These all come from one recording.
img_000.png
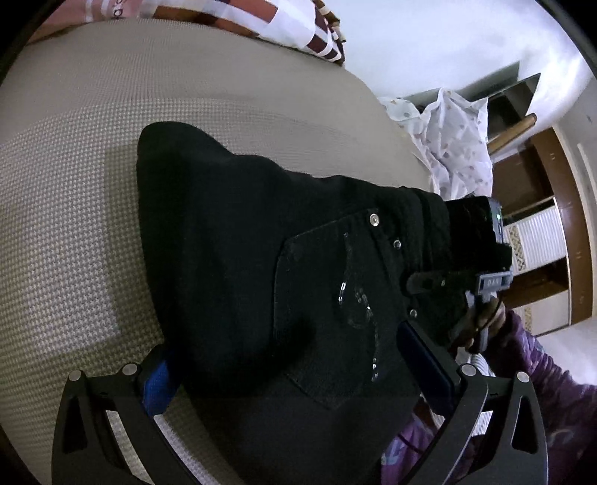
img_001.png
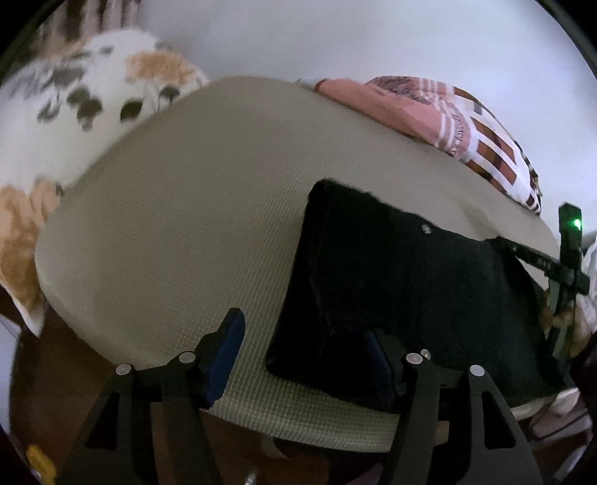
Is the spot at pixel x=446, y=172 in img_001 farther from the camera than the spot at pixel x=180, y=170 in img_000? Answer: Yep.
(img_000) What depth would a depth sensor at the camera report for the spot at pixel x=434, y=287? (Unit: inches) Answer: 7.0 inches.
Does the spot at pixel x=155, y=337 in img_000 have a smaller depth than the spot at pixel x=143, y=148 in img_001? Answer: Yep.
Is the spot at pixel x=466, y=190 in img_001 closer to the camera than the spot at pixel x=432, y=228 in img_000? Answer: Nope.
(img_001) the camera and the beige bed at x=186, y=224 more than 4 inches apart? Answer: Yep.
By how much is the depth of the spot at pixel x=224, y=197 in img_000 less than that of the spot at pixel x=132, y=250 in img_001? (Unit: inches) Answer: 2.8 inches.
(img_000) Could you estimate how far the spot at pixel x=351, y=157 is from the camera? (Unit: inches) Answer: 10.3 inches.
